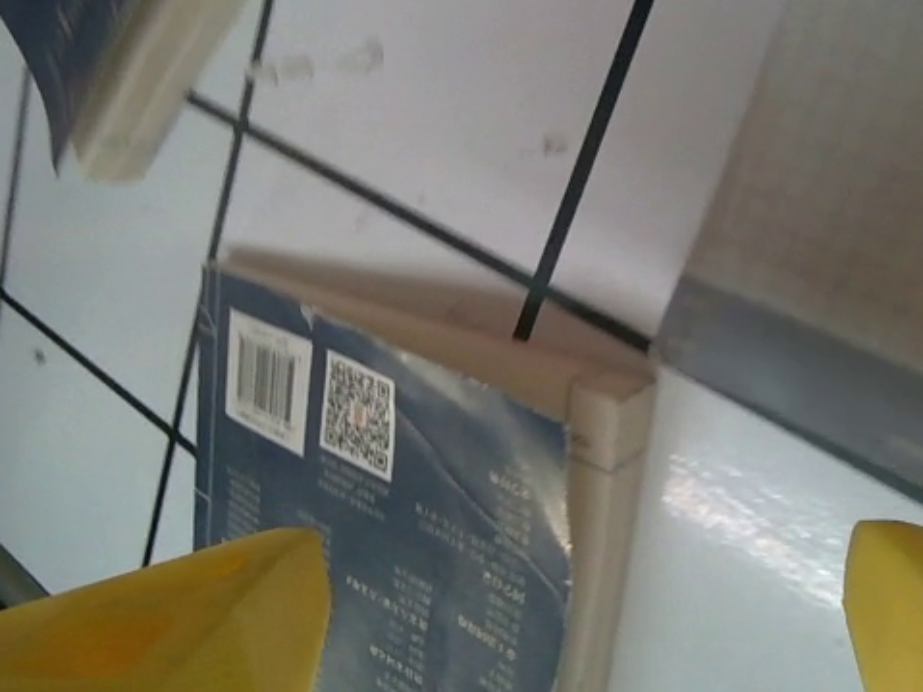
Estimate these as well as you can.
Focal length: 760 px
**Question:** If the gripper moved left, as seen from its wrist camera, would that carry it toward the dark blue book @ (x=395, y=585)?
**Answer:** yes

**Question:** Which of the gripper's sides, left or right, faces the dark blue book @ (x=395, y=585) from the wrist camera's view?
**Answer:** left

